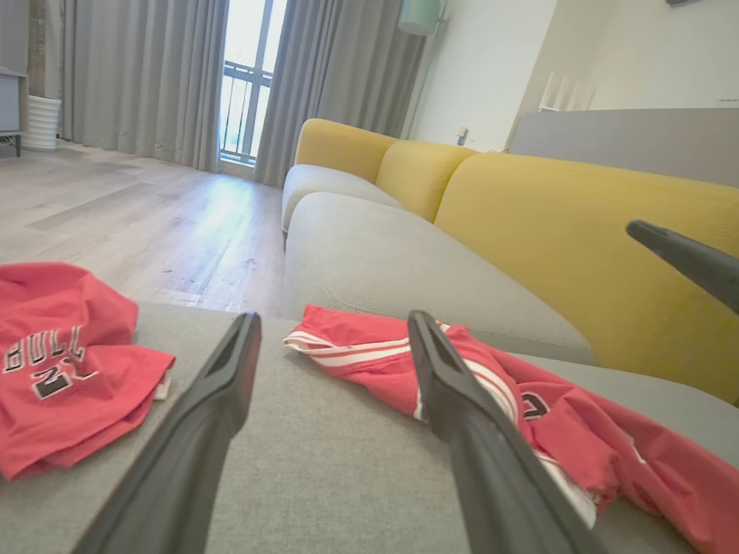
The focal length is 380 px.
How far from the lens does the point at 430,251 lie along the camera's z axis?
3.132 feet

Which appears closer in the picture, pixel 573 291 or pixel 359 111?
pixel 573 291

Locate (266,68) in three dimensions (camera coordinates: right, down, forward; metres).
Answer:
(-0.922, -1.881, 3.356)

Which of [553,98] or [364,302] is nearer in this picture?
[364,302]

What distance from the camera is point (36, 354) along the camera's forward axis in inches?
8.24

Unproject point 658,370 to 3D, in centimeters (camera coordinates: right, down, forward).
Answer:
(53.1, 17.3, 72.1)

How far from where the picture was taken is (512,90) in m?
1.917

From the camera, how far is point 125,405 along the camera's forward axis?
0.690 ft

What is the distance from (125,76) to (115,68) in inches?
3.82

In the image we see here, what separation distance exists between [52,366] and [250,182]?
3.400 metres

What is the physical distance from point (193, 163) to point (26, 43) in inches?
54.47

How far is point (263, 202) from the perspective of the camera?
2712 mm

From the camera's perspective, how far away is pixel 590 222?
0.895m

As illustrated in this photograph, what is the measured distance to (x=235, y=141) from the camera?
3.510 metres

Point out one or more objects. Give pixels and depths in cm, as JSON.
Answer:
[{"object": "mustard-yellow padded backrest", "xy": [577, 254], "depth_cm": 90.6}]

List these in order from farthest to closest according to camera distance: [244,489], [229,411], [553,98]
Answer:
1. [553,98]
2. [244,489]
3. [229,411]

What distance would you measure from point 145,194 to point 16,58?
1592 mm

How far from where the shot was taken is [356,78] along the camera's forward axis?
3381 millimetres
